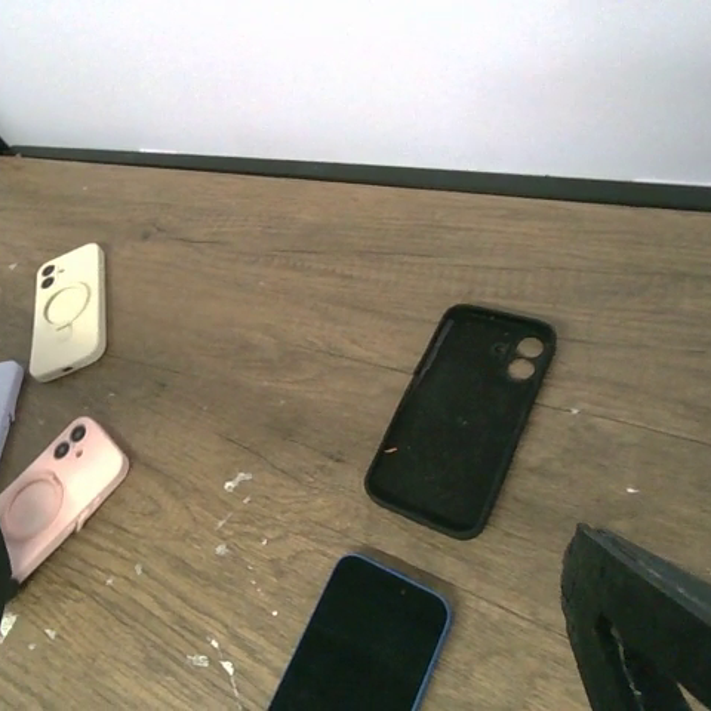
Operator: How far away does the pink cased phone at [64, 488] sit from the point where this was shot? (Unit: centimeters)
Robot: 44.4 cm
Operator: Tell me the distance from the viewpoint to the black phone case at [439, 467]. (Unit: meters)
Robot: 0.355 m
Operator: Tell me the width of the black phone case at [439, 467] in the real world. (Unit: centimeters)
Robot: 7.7 cm
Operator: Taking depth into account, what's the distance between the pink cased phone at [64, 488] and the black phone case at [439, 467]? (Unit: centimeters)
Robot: 28.1 cm
